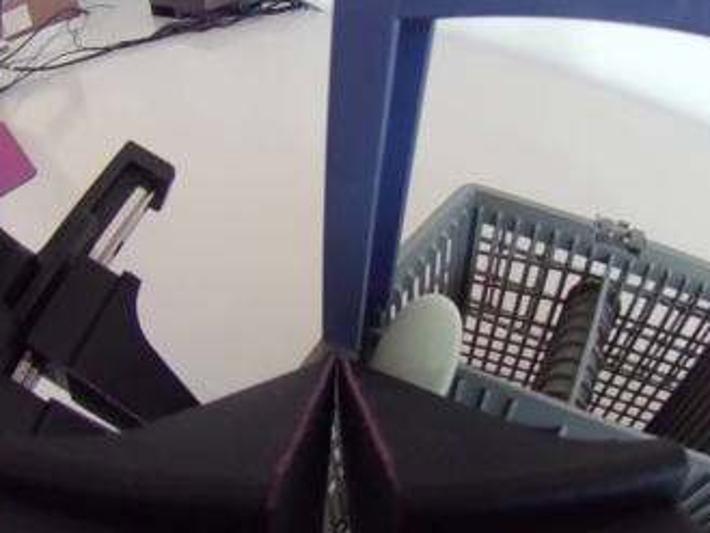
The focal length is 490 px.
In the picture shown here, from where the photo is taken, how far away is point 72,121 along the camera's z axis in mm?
517

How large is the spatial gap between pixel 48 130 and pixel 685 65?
775 millimetres

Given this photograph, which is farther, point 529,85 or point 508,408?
point 529,85

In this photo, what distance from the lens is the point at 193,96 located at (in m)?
0.533

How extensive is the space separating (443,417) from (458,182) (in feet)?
1.092

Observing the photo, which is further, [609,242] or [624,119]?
[624,119]

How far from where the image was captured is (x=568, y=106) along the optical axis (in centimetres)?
48.1

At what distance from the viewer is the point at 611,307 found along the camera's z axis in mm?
158

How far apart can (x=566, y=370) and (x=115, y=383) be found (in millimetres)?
123

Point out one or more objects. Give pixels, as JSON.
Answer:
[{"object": "upright blue handle", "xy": [385, 134]}]

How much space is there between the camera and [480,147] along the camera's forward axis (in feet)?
1.370

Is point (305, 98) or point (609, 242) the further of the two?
point (305, 98)

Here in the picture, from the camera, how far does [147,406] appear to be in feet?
0.378

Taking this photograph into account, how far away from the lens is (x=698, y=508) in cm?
9.5

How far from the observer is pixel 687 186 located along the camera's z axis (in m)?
0.368

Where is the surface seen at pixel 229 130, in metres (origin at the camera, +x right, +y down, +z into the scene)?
(-0.123, -0.133, 0.459)

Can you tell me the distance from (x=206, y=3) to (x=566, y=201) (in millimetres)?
726

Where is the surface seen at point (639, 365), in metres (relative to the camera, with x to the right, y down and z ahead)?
(0.115, 0.041, 0.172)
